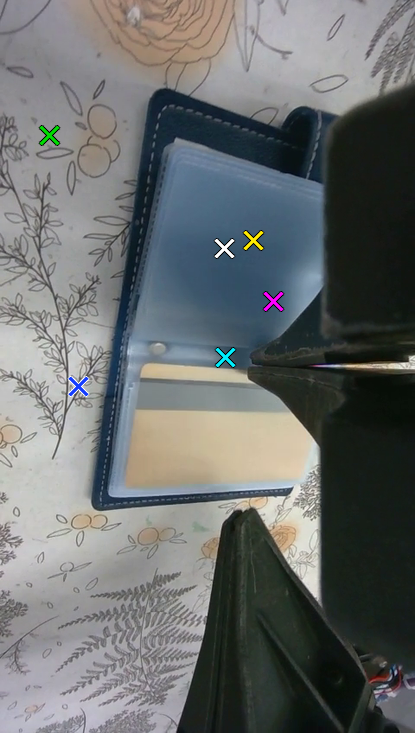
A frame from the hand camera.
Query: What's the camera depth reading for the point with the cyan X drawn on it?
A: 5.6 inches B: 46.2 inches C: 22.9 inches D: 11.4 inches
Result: A
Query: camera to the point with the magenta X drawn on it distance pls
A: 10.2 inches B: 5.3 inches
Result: B
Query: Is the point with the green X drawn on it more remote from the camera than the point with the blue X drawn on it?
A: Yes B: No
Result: B
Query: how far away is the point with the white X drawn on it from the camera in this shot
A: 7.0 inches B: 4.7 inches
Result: B
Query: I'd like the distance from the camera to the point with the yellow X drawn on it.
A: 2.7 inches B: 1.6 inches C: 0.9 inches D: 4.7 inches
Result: D
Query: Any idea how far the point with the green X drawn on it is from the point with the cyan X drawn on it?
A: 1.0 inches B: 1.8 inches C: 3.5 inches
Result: C
